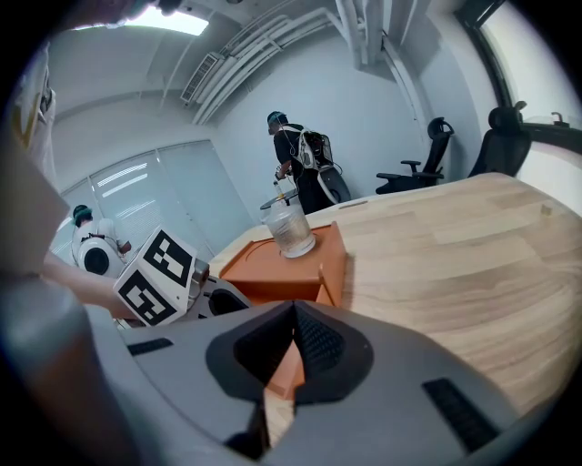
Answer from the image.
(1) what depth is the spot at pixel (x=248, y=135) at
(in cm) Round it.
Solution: ~210 cm.
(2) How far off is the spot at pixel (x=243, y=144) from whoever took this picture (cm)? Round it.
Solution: ~223 cm.
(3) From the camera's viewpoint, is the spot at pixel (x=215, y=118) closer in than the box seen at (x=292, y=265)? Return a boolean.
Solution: False
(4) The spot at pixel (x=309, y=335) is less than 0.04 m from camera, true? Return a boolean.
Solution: False
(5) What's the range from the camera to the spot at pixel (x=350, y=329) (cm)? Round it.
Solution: ~6 cm.
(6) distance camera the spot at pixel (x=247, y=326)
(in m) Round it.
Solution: ~0.06 m.
